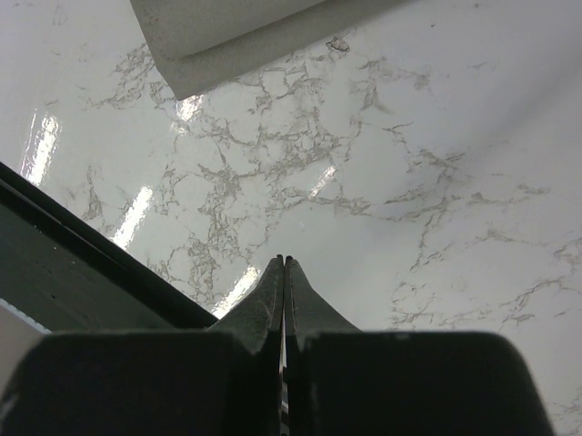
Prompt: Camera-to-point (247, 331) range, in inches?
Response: 3.0 in

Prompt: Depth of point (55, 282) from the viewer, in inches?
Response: 13.2 in

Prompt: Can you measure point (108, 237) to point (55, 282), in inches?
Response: 3.6 in

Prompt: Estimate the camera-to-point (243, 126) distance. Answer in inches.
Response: 9.0 in

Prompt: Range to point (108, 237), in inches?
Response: 11.8 in

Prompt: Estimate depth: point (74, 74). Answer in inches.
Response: 9.5 in

